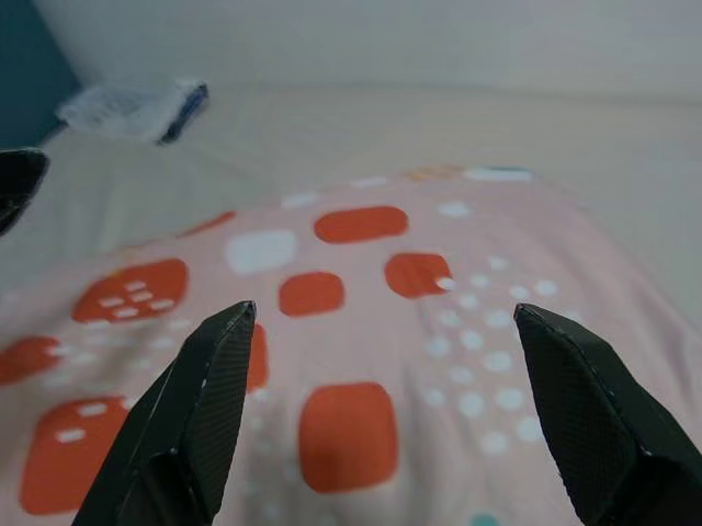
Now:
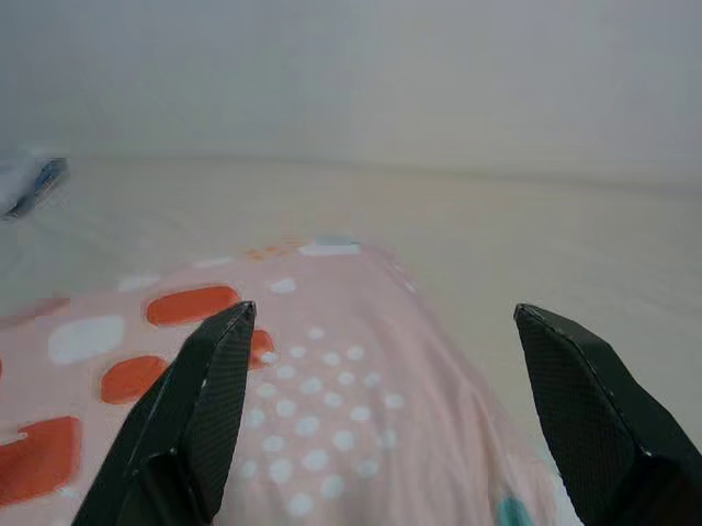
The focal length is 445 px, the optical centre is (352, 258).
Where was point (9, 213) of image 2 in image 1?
[162, 138]
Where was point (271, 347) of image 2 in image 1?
[449, 273]
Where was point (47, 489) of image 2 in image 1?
hidden
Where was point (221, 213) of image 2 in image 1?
[356, 140]
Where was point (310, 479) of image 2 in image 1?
[504, 418]
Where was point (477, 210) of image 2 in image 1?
[652, 143]
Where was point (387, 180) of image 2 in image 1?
[539, 107]
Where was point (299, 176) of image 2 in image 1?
[438, 103]
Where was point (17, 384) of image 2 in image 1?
[203, 288]
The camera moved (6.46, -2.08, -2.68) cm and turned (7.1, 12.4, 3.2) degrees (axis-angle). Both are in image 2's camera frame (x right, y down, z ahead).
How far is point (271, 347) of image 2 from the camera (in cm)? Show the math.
In image 1: (449, 273)
Lens distortion: small
With the camera's turn undone = (449, 273) rotated by (-7.1, -12.4, -3.2) degrees = (354, 325)
Parallax in x = 354 - 271 = 83 px
Pixels from centre = 354 - 352 = 2 px
Depth = (focal length * move right - pixels from centre * move ahead) / parallax = (445 * 6.46 - 2 * (-2.68)) / 83 = (2874.7 - (-5.36)) / 83 = 2880.06 / 83 = 34.7 cm
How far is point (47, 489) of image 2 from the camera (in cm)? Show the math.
In image 1: hidden, so can't triangulate
Estimated depth: about 26.1 cm
